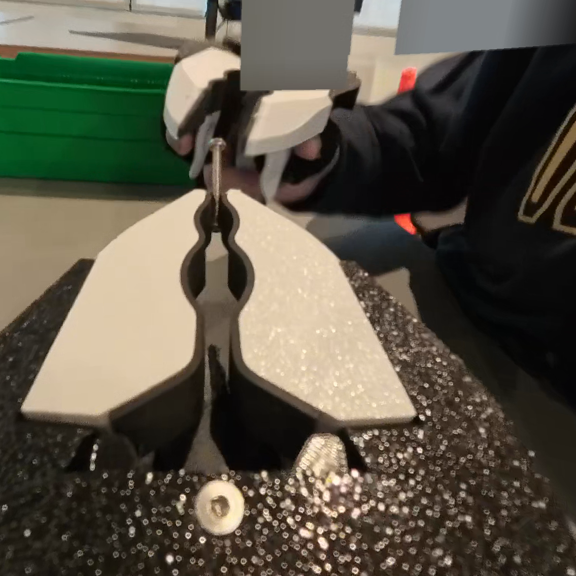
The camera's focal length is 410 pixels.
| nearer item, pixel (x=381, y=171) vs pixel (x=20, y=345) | pixel (x=20, y=345) |
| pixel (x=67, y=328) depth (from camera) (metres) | 0.074 |
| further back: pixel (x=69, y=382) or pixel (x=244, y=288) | pixel (x=244, y=288) |
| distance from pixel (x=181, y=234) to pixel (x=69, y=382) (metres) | 0.046 |
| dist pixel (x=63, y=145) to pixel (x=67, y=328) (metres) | 0.368 |
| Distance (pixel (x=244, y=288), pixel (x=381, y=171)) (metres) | 0.293 |
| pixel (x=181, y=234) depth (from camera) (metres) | 0.100 |
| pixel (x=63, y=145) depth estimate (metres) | 0.356 |
